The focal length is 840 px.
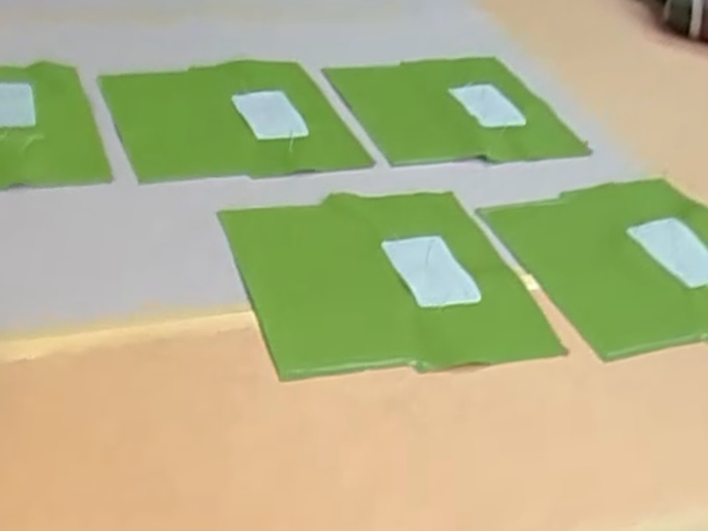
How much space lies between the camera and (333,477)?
38.3 cm

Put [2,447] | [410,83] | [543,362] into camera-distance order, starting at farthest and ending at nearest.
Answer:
[410,83] → [543,362] → [2,447]

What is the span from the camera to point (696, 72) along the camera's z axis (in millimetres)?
798

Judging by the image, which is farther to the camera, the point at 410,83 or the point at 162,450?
the point at 410,83

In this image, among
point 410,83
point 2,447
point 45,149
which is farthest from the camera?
point 410,83

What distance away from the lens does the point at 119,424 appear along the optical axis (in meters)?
0.378

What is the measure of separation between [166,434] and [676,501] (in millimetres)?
240

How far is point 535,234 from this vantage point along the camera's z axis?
1.811 ft

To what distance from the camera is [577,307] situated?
1.665 feet

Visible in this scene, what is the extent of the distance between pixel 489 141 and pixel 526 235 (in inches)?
4.93

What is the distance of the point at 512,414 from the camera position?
0.438 meters

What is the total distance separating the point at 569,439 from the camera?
0.433 metres

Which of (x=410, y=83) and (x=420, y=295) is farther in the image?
(x=410, y=83)

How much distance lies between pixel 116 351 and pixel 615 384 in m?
0.266

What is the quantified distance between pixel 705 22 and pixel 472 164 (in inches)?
13.86

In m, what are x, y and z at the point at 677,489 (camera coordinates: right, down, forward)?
(0.152, 0.106, 0.417)

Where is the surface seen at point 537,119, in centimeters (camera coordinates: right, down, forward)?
(13.8, -11.1, 66.0)

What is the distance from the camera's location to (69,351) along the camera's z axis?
40.5cm

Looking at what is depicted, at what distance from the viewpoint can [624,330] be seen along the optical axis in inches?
19.71

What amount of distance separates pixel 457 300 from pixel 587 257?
0.339ft

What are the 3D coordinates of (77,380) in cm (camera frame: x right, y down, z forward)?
(-13.4, 5.6, 39.3)

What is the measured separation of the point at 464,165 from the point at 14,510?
387mm

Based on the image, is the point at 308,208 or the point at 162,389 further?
the point at 308,208
